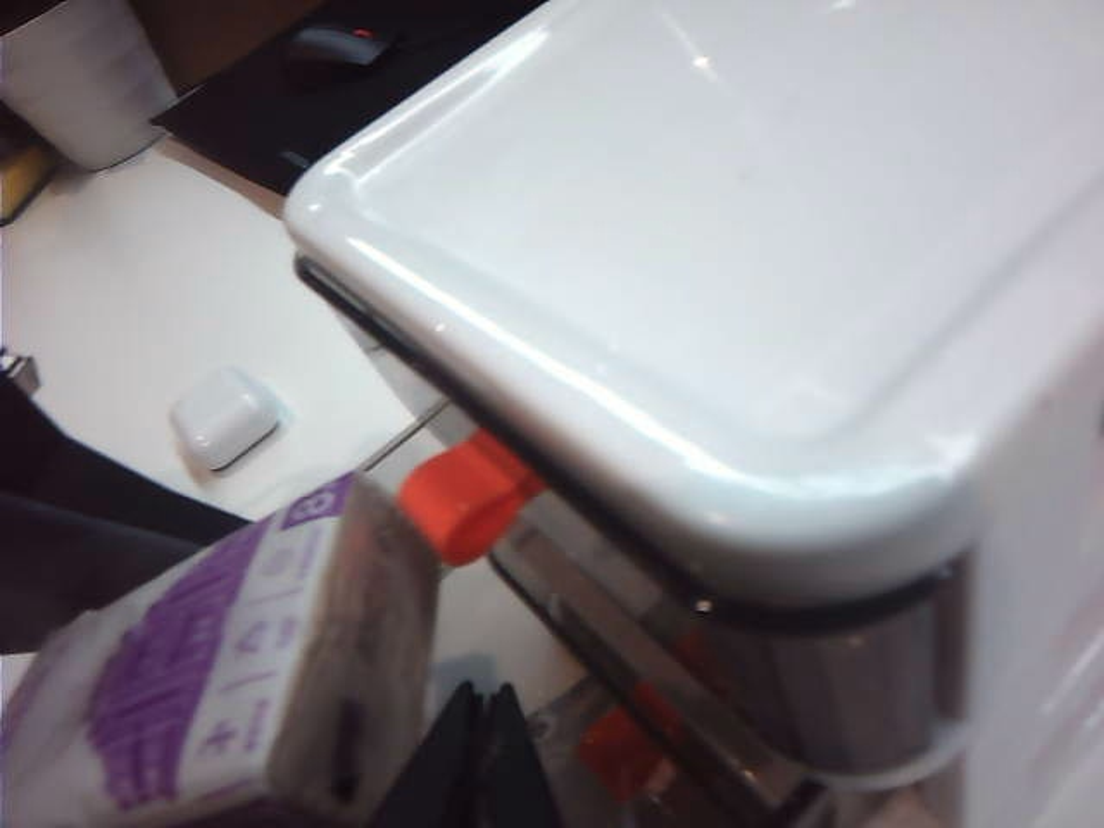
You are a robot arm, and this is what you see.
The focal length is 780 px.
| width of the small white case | 4.8 cm |
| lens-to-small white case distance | 36.5 cm |
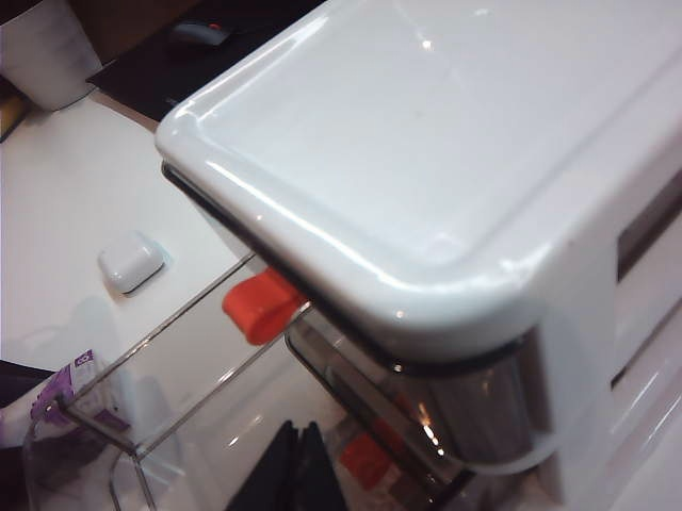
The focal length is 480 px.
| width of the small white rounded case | 4.7 cm |
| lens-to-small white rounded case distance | 36.9 cm |
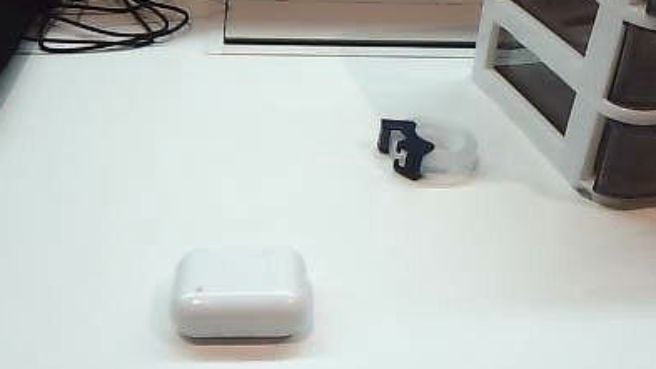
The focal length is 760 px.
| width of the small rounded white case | 3.9 cm |
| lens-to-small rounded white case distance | 30.3 cm |
